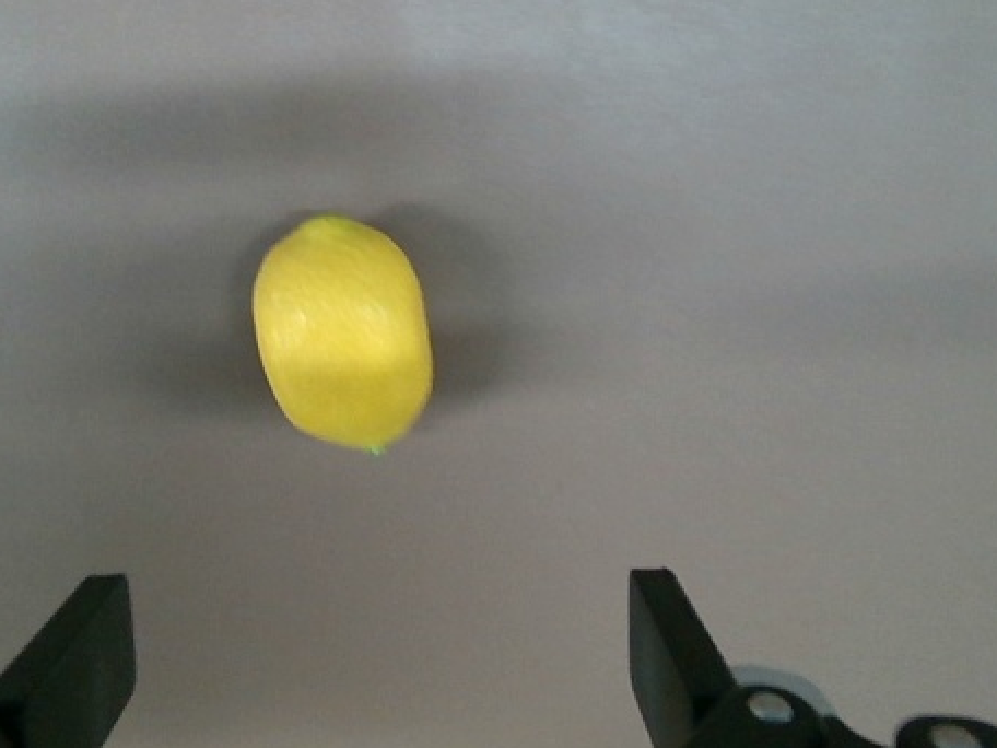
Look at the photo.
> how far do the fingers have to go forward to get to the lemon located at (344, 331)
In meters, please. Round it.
Around 0.12 meters forward.
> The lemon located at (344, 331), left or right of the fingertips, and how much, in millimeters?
Should be 19 millimeters left.
